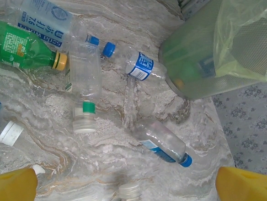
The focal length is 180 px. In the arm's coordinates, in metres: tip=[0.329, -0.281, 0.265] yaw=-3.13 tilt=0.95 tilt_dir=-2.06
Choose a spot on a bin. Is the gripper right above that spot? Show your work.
Bin: at (194, 69)
Spot straight below the gripper: (41, 176)
Offset right in the image ≈ 0.294 m
Offset up in the image ≈ 0.245 m
Image right, in the arm's axes = (cos(yaw), sin(yaw)) = (cos(-3.13), sin(-3.13)) = (-1.000, -0.012)
Image up, in the arm's axes = (-sin(yaw), cos(yaw)) = (0.012, -1.000)
Move = offset right × image right + offset up × image up = 0.294 × (-1.000, -0.012) + 0.245 × (0.012, -1.000) = (-0.291, -0.249) m
New position = tip + move = (0.329, -0.281) + (-0.291, -0.249) = (0.038, -0.530) m
Length of the move = √((-0.291)² + (-0.249)²) = 0.383 m
Lined up (within 0.02 m)? 0.383 ≥ 0.02, so no
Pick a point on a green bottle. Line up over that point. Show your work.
Green bottle: at (15, 43)
Spot straight below the gripper: (41, 176)
Offset right in the image ≈ -0.073 m
Offset up in the image ≈ 0.181 m
Image right, in the arm's axes = (cos(yaw), sin(yaw)) = (cos(-3.13), sin(-3.13)) = (-1.000, -0.012)
Image up, in the arm's axes = (-sin(yaw), cos(yaw)) = (0.012, -1.000)
Move = offset right × image right + offset up × image up = -0.073 × (-1.000, -0.012) + 0.181 × (0.012, -1.000) = (0.075, -0.180) m
New position = tip + move = (0.329, -0.281) + (0.075, -0.180) = (0.404, -0.461) m
Length of the move = √(0.075² + (-0.180)²) = 0.195 m
Already lined up (within 0.02 m)? 0.195 ≥ 0.02, so no
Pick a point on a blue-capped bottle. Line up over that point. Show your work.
Blue-capped bottle: at (162, 143)
Spot straight below the gripper: (41, 176)
Offset right in the image ≈ 0.216 m
Offset up in the image ≈ 0.065 m
Image right, in the arm's axes = (cos(yaw), sin(yaw)) = (cos(-3.13), sin(-3.13)) = (-1.000, -0.012)
Image up, in the arm's axes = (-sin(yaw), cos(yaw)) = (0.012, -1.000)
Move = offset right × image right + offset up × image up = 0.216 × (-1.000, -0.012) + 0.065 × (0.012, -1.000) = (-0.215, -0.068) m
New position = tip + move = (0.329, -0.281) + (-0.215, -0.068) = (0.114, -0.349) m
Length of the move = √((-0.215)² + (-0.068)²) = 0.225 m
Already lined up (within 0.02 m)? 0.225 ≥ 0.02, so no
